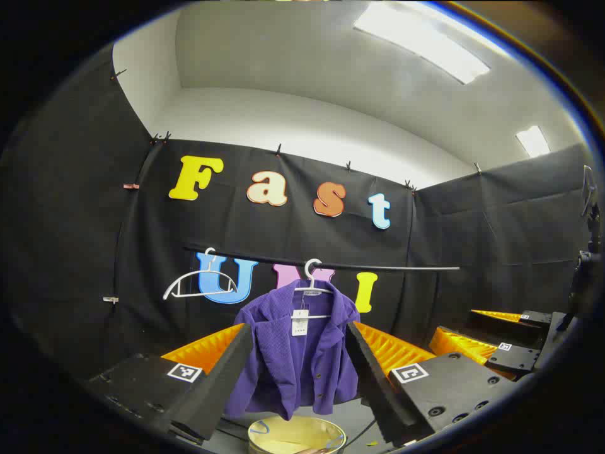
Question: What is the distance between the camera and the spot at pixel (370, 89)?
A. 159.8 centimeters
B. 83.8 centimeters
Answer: A. 159.8 centimeters

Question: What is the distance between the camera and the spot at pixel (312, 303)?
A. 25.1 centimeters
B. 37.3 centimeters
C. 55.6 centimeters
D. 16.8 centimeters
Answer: C. 55.6 centimeters

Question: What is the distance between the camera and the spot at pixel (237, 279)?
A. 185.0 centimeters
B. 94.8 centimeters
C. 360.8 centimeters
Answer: B. 94.8 centimeters

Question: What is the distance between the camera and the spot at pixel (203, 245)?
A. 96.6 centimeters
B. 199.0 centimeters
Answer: A. 96.6 centimeters

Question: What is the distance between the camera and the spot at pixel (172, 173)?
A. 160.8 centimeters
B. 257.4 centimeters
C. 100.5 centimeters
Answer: C. 100.5 centimeters

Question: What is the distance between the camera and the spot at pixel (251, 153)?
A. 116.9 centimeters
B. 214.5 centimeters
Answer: A. 116.9 centimeters

